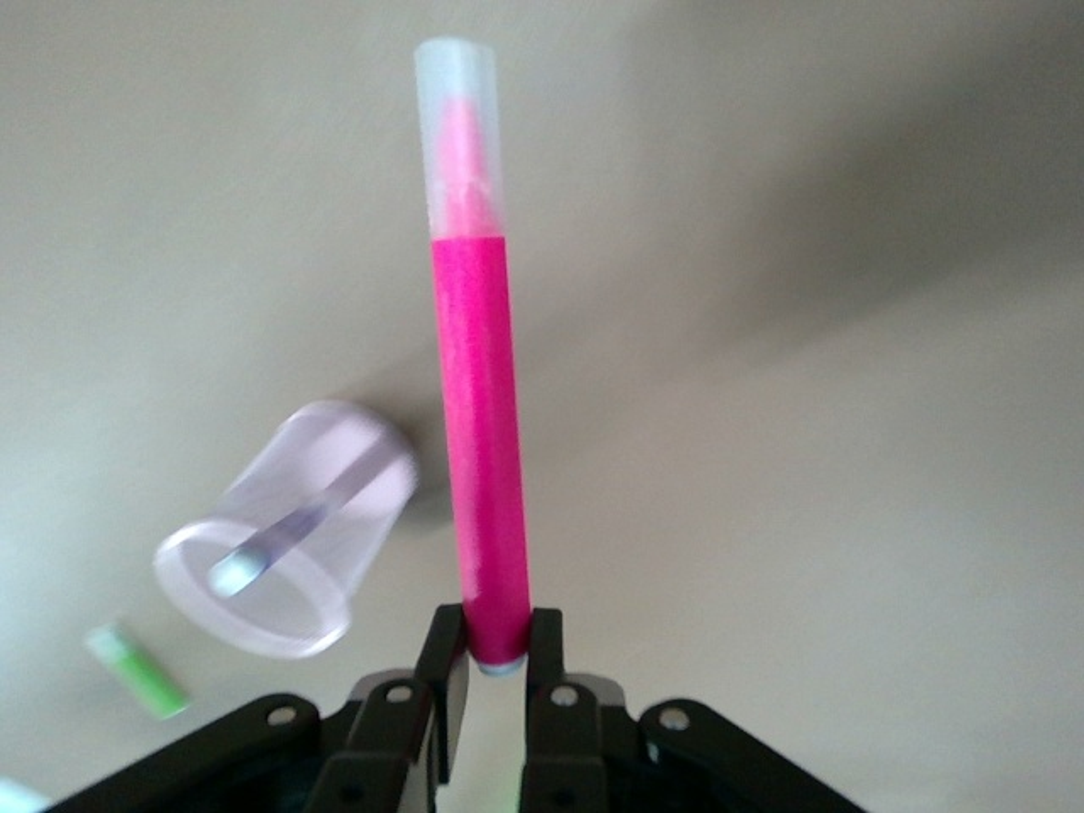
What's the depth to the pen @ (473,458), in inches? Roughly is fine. About 5 in.
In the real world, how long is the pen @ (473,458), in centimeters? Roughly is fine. About 13 cm.
